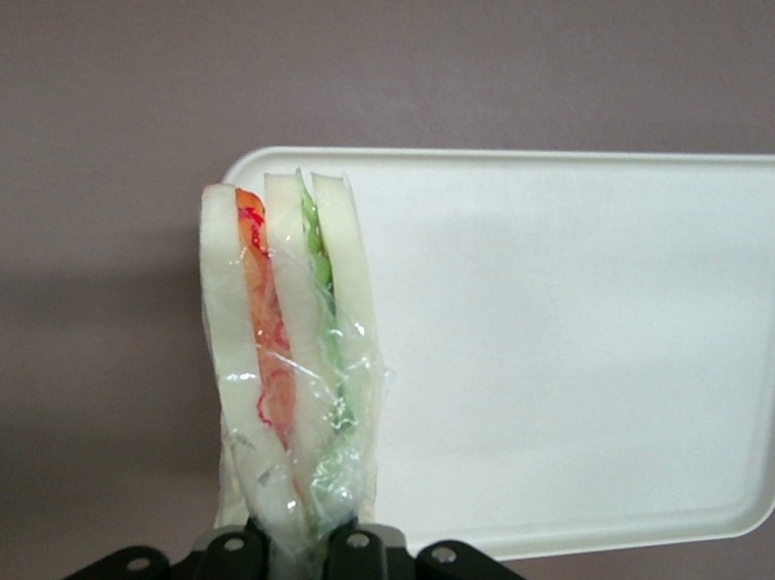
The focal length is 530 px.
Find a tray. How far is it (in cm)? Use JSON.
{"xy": [568, 344], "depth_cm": 34.8}
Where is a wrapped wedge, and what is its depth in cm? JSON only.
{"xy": [295, 357], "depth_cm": 13.2}
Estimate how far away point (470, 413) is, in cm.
34.8
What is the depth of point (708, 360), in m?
0.365
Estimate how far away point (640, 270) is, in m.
0.344
